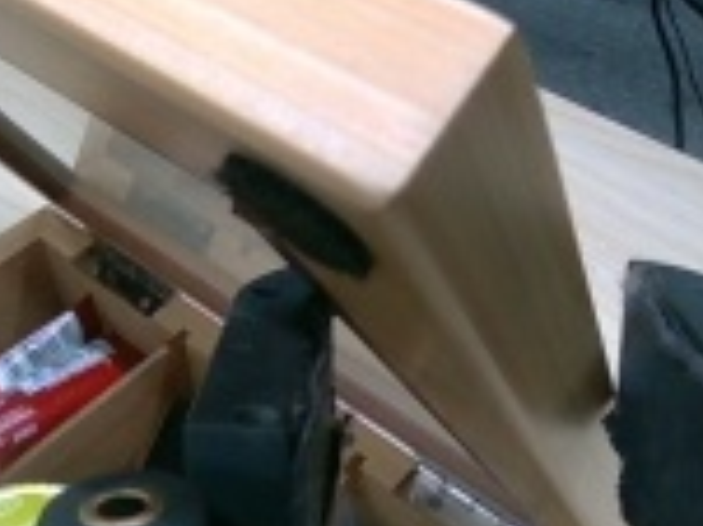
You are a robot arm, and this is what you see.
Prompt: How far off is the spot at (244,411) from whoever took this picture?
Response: It's about 74 mm away.

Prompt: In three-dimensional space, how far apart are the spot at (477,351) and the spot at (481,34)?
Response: I get 27 mm.

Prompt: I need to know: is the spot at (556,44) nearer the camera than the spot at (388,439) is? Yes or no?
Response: No

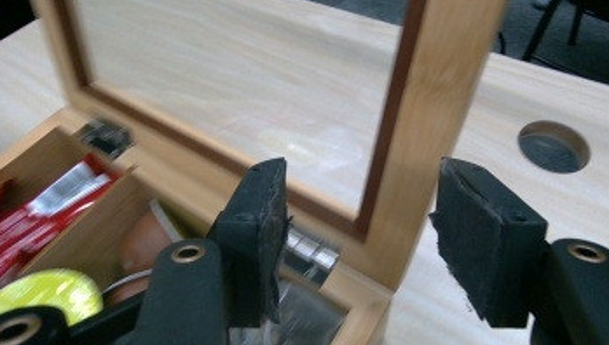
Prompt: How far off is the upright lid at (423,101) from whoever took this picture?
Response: It's about 109 mm away.

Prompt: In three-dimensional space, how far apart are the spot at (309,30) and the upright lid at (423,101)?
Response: I get 302 mm.

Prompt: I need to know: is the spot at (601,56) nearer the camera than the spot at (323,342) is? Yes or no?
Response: No

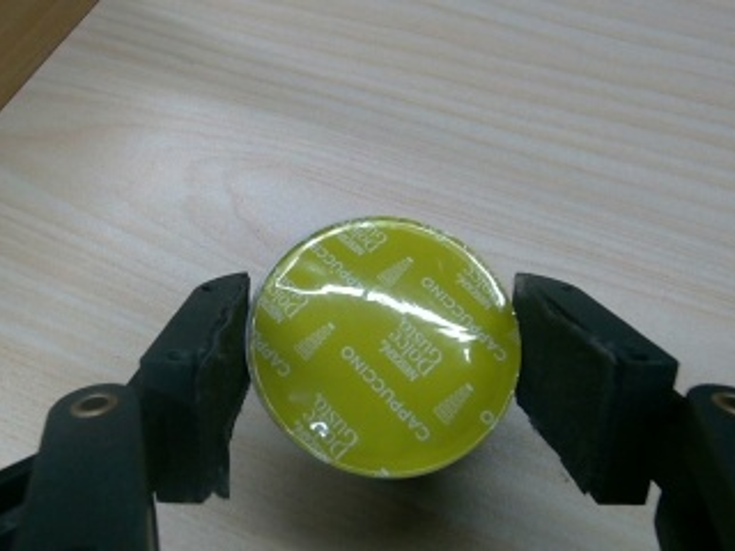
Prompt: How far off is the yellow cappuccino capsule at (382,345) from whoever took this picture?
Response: It's about 80 mm away.

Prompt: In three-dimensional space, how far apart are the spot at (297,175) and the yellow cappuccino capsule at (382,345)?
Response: I get 89 mm.

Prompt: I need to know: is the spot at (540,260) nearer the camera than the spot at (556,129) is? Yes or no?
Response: Yes

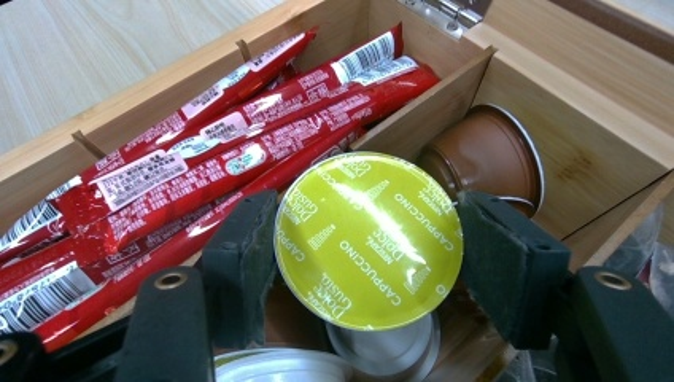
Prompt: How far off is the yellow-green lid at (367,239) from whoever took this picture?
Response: It's about 81 mm away.

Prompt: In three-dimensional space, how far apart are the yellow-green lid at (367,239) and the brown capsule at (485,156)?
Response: I get 73 mm.

